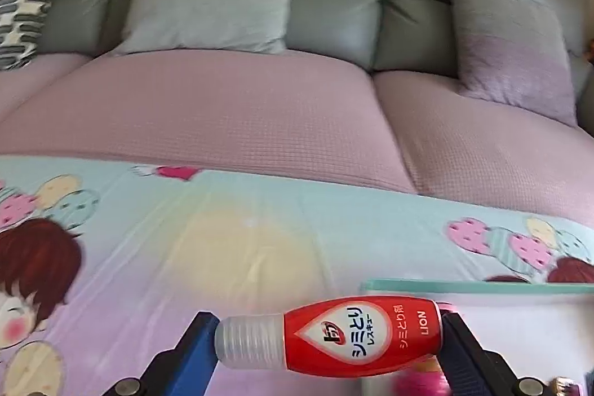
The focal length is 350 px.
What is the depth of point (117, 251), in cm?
26.5
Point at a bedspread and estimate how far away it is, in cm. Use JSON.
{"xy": [49, 276], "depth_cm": 22.9}
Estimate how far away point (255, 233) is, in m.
0.310
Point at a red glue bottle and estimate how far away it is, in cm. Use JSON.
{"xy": [375, 334], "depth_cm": 10.0}
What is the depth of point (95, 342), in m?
0.206
